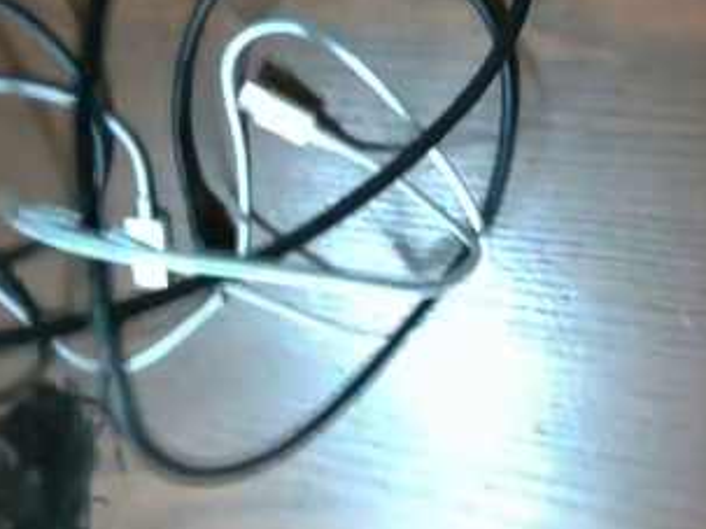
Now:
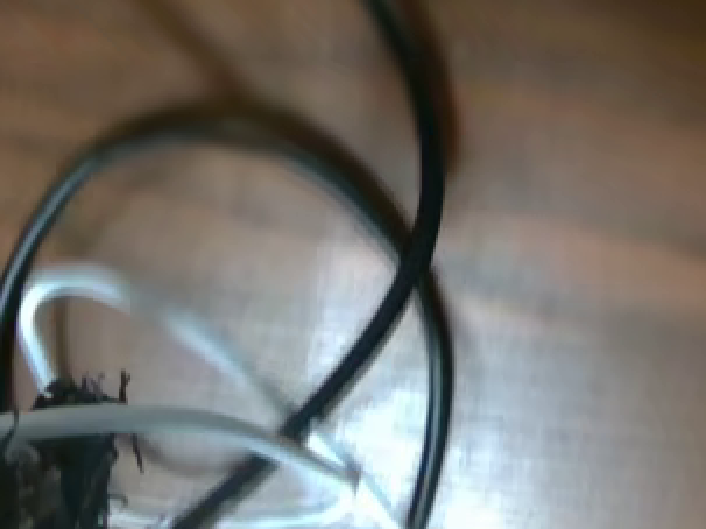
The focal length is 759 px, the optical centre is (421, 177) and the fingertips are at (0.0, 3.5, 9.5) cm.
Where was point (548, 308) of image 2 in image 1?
[590, 36]
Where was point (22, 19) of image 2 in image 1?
out of view
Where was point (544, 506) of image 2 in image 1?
[583, 189]
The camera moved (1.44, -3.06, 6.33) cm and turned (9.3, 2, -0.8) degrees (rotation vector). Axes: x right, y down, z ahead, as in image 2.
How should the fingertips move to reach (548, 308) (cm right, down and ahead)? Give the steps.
Same point in image 1: (590, 36)
Lens distortion: small
Without the rotation = (590, 36) rotated by (-9.3, -2, 0.8) degrees = (561, 163)
Parallax in y = 163 - 308 = -145 px
Pixels from centre = 163 - 177 = -14 px
Depth = (focal length * move down - pixels from centre * move ahead) / parallax = (759 * (-3.06) - (-14) * 6.33) / (-145) = (-2322.54 - (-88.62)) / (-145) = -2233.92 / (-145) = 15.4 cm
Right of the camera = (x - centre x) * depth / focal length = (548 - 421) * 15.4 / 759 = 2.6 cm
Down from the camera = (y - centre y) * depth / focal length = (308 - 177) * 15.4 / 759 = 2.7 cm
From the fingertips = (right, down, depth) - fingertips = (2.6, 2.7, 15.4) - (0.0, 3.5, 9.5) = (2.6, -0.8, 5.9) cm
Between the fingers? no
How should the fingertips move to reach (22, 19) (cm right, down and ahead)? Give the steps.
Same point in image 1: out of view, so can't triangulate
Depth ~ 15.9 cm
Right of the camera = (x - centre x) * depth / focal length = (22 - 421) * 15.9 / 759 = -8.4 cm
Down from the camera = (y - centre y) * depth / focal length = (19 - 177) * 15.9 / 759 = -3.3 cm
From the fingertips = (right, down, depth) - fingertips = (-8.4, -3.3, 15.9) - (0.0, 3.5, 9.5) = (-8.4, -6.8, 6.4) cm
Between the fingers? no
